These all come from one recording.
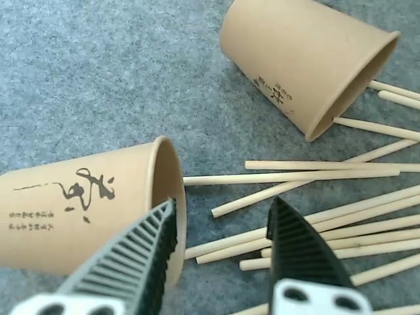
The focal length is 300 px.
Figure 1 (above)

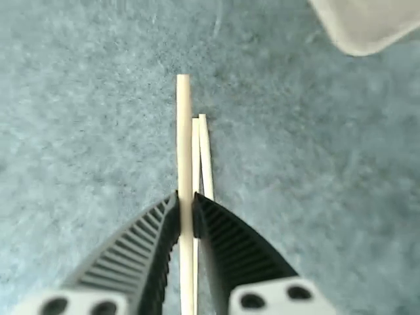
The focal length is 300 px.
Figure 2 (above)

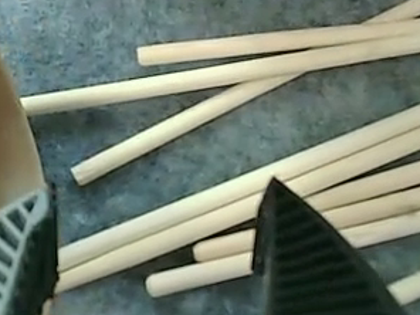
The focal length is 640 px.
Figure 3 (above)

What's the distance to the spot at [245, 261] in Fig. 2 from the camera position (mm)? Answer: 92
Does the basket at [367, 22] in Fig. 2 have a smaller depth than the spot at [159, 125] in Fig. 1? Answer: yes
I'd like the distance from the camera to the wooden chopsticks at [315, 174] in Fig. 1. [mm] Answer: 176
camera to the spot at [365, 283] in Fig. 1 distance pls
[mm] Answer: 165
